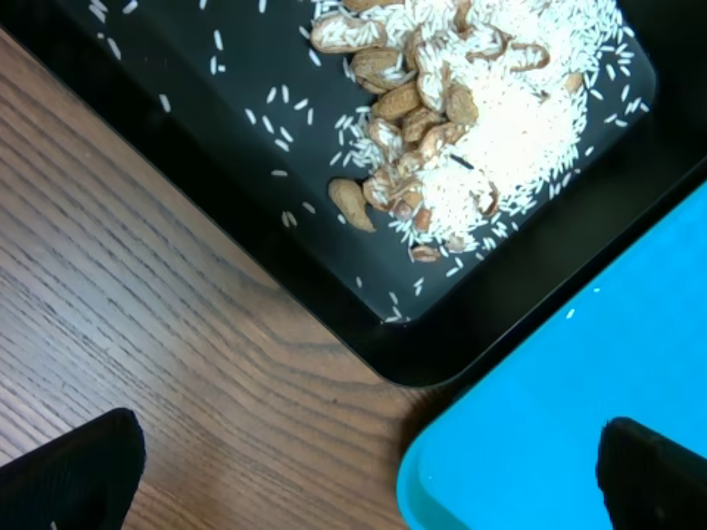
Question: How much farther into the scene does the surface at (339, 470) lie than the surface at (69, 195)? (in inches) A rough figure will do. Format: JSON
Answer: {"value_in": 2}

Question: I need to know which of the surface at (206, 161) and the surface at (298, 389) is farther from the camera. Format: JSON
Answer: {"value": "surface at (298, 389)"}

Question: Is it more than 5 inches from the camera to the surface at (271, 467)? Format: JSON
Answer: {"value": true}

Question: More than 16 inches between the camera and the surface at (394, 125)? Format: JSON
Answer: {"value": false}

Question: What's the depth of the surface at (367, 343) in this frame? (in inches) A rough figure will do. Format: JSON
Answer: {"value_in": 8}

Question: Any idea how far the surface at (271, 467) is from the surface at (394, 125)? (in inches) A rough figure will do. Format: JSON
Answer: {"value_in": 7}

